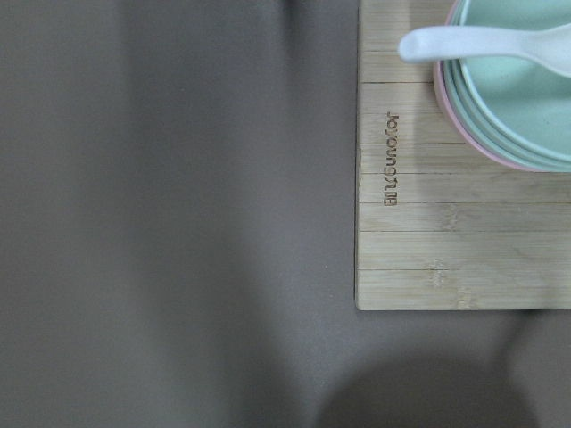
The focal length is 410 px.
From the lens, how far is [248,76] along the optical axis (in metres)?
0.323

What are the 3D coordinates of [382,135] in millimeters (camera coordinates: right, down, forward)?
(72, -58, 311)

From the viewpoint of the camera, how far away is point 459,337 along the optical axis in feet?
1.133

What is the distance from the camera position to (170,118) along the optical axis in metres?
0.327

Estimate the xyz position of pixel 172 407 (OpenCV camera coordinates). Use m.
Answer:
(-0.098, 0.168, 0.356)

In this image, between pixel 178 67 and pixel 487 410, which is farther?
pixel 487 410

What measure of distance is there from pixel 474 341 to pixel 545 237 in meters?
0.103

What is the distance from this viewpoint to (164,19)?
0.318m

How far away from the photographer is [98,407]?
35.7cm

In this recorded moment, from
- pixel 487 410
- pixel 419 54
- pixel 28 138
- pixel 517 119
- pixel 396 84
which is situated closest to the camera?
pixel 419 54

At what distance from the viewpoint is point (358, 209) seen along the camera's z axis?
12.61 inches

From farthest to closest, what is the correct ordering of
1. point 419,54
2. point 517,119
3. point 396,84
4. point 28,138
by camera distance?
1. point 28,138
2. point 396,84
3. point 517,119
4. point 419,54

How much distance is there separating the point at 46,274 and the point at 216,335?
15.0 centimetres

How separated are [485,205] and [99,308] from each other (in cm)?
32.3

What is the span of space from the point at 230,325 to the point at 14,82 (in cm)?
26.1

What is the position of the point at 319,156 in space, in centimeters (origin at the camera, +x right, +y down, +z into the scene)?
(2.7, -4.5, 32.9)

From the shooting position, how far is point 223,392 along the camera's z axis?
35.4 cm

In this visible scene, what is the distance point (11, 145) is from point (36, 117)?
1.24 inches

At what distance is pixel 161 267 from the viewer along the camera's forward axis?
34.2cm

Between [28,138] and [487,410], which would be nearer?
[28,138]

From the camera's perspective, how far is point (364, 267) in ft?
1.062

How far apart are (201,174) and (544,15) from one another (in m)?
0.252

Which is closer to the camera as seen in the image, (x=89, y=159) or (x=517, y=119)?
(x=517, y=119)
